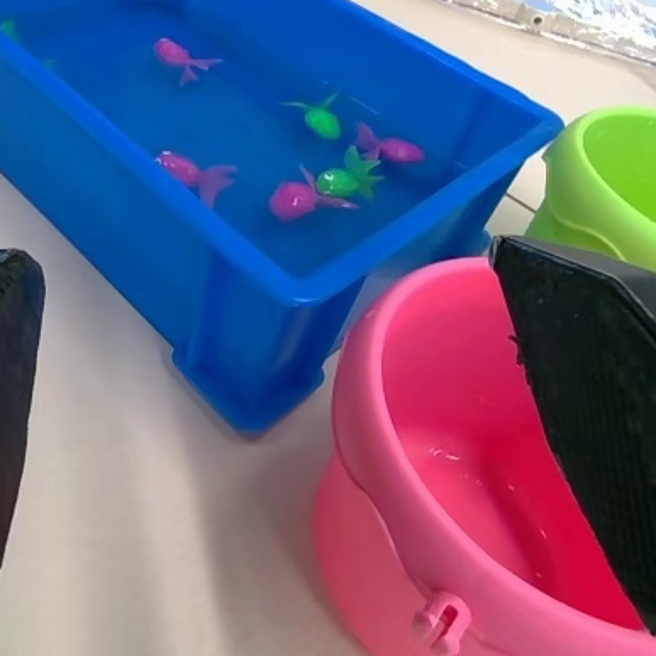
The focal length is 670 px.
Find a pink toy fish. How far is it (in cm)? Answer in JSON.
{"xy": [173, 55], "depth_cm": 40.6}
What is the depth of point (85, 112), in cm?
23.3
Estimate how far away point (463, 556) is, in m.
0.128
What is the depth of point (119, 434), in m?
0.235
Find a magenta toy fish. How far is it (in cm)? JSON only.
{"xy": [399, 151], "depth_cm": 35.7}
